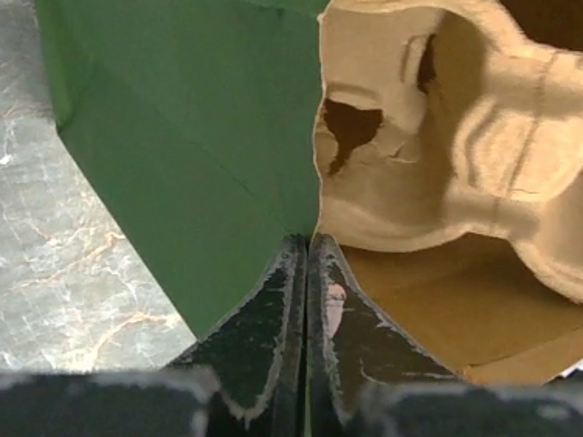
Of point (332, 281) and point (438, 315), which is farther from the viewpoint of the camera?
point (438, 315)

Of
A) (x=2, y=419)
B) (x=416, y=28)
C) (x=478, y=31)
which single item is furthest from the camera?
(x=416, y=28)

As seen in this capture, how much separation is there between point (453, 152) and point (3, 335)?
1.055 feet

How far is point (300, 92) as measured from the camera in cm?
12.9

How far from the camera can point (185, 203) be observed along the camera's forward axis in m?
0.210

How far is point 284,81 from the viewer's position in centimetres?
13.4

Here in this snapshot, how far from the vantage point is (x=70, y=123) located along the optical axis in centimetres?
33.9

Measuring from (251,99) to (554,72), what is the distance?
0.275ft

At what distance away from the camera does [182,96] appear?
19.2cm

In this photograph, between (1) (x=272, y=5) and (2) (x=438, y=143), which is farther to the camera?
(2) (x=438, y=143)

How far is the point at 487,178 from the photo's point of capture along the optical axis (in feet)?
0.653

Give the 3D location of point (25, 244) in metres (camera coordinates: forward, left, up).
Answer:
(0.396, 0.154, -0.014)

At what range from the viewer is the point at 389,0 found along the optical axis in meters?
0.165

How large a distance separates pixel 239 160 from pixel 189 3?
0.138 feet

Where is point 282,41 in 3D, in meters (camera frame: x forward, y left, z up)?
(0.129, 0.002, 0.035)

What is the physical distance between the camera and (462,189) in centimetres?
20.4

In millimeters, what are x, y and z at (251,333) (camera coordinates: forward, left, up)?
(91, 5, -15)

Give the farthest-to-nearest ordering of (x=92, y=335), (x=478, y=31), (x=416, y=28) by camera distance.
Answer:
(x=92, y=335) → (x=416, y=28) → (x=478, y=31)

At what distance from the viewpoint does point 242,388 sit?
0.237ft

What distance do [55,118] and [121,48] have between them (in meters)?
0.150

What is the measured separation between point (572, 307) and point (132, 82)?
6.64 inches

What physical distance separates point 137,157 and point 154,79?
0.044 meters

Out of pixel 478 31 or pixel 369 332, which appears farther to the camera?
pixel 478 31
